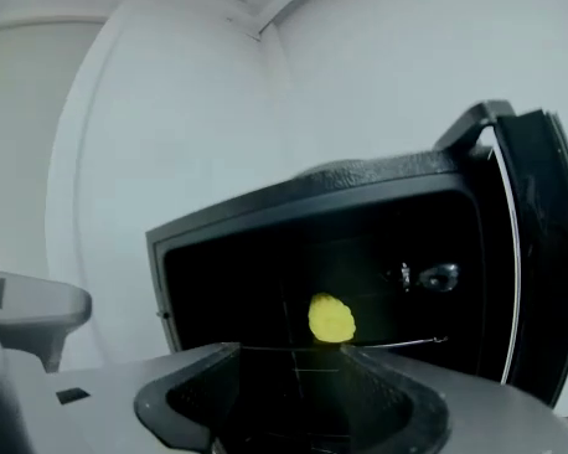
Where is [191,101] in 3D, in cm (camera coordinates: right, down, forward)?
(-40.6, -56.5, 72.6)

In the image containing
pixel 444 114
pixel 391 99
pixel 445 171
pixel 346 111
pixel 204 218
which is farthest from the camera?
pixel 346 111

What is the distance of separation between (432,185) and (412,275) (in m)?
0.091

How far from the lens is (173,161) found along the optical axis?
63.3 centimetres

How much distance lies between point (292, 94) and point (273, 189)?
1129mm

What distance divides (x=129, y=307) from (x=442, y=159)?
2.375ft

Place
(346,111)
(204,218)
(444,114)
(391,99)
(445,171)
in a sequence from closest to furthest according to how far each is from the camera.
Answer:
(445,171) < (204,218) < (444,114) < (391,99) < (346,111)

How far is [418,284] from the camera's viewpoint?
0.488 feet

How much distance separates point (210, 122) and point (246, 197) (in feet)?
2.633

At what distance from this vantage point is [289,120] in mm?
1019

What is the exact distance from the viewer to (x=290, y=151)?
1016 mm

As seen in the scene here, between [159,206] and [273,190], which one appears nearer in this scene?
[273,190]

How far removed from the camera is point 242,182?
0.816 m

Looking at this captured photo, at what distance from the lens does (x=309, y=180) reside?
147mm

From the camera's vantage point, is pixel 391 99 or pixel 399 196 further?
pixel 391 99

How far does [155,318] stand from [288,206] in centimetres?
60.0

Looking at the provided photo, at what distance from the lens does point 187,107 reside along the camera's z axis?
70.8cm

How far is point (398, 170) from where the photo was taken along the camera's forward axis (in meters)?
0.123

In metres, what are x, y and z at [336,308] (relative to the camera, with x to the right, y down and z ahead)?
(0.059, 0.091, 0.192)

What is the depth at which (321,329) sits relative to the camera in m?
0.180

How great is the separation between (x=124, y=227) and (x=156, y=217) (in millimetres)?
107

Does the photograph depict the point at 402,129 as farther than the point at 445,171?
Yes

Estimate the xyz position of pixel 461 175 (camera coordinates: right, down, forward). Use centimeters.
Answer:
(12.9, -4.3, 10.5)
